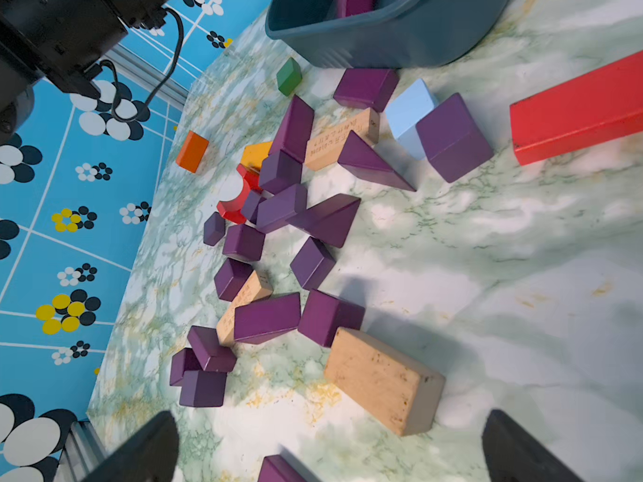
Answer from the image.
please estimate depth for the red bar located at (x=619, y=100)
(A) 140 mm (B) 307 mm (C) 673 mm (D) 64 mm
(A) 140 mm

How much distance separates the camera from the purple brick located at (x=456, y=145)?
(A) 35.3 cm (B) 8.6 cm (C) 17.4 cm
(C) 17.4 cm

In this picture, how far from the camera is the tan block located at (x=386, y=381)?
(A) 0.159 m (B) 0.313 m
(A) 0.159 m

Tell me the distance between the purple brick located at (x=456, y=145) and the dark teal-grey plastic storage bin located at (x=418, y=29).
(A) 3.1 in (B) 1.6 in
(A) 3.1 in

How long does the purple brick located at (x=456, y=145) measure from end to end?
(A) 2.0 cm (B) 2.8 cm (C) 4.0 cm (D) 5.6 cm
(C) 4.0 cm

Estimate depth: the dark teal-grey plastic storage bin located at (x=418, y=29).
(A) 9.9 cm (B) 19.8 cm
(B) 19.8 cm

